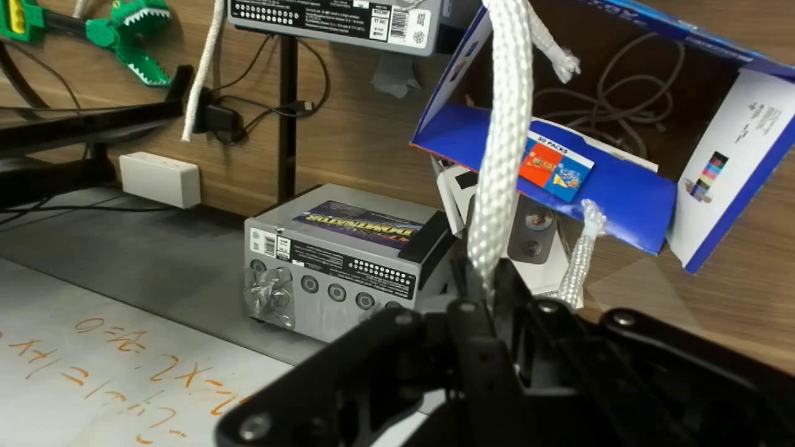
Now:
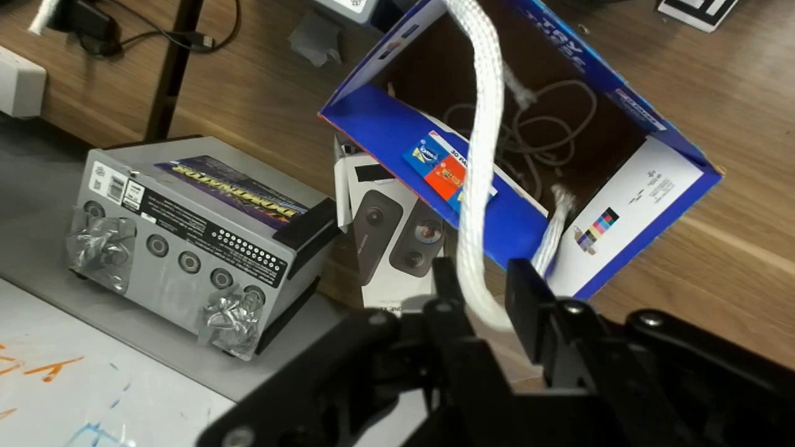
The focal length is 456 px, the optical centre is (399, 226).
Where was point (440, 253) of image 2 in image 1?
[555, 237]
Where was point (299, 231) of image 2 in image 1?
[419, 246]
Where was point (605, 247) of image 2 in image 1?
[721, 192]
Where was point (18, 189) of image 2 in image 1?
[200, 263]
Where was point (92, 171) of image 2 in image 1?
[250, 236]
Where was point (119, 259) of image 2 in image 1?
[284, 301]
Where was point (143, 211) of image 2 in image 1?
[293, 258]
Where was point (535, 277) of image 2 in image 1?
on the gripper
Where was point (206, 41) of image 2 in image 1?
[307, 106]
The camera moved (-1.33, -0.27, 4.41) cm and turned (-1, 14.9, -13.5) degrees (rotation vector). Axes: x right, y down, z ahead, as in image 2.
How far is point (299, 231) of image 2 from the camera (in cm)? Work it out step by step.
In image 1: (419, 246)
Lens distortion: small
With the camera's turn undone = (419, 246) rotated by (1, -14.9, 13.5) degrees = (296, 228)
Parallax in x = 296 - 299 = -3 px, too small to triangulate
Depth by eye ≈ 48.0 cm
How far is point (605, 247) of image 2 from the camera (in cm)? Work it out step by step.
In image 1: (721, 192)
Lens distortion: small
With the camera's turn undone = (721, 192) rotated by (1, -14.9, 13.5) degrees = (569, 242)
Parallax in x = 569 - 605 = -36 px
Pixels from centre = 569 - 399 = 170 px
Depth = (focal length × move right - pixels from centre × move ahead) / parallax = (456 × (-1.33) - 170 × 4.41) / (-36) = (-606.48 - 749.7) / (-36) = -1356.18 / (-36) = 37.7 cm
